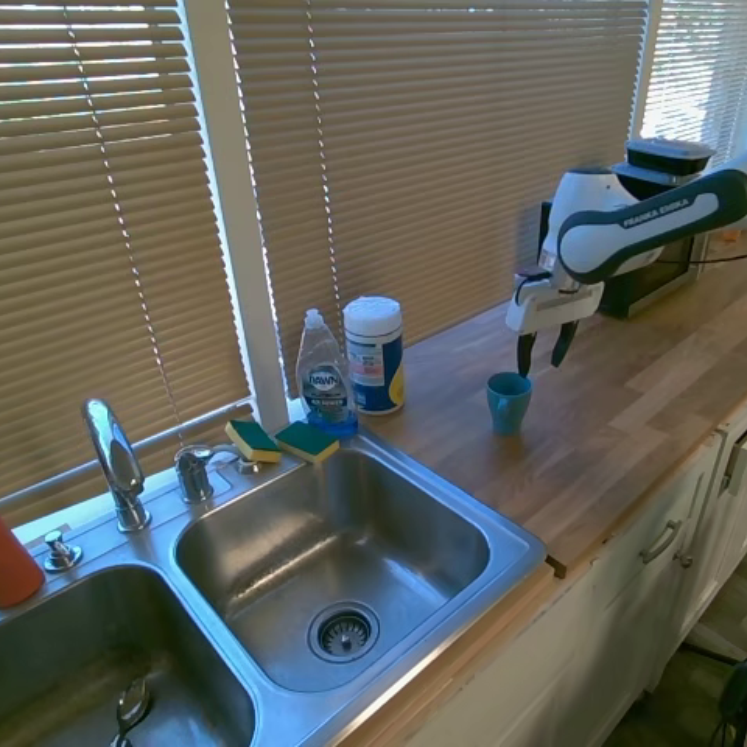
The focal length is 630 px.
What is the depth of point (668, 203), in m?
0.754
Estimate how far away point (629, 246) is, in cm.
79.7
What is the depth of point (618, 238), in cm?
80.3
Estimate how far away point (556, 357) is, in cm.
112.6
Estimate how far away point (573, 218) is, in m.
0.844
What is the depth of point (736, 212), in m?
0.717
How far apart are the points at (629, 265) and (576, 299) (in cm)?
18.1
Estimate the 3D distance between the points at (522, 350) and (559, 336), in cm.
9.6
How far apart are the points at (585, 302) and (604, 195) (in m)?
0.211
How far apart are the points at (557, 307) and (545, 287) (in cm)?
5.5
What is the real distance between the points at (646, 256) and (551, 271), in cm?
14.9
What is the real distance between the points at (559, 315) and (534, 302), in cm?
7.8
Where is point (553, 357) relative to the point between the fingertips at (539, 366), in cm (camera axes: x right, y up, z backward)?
3.0, 1.7, -2.3
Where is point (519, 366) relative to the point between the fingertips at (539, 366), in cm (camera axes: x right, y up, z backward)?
-4.0, 0.0, 3.0
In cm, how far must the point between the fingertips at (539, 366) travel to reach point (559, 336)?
6.3
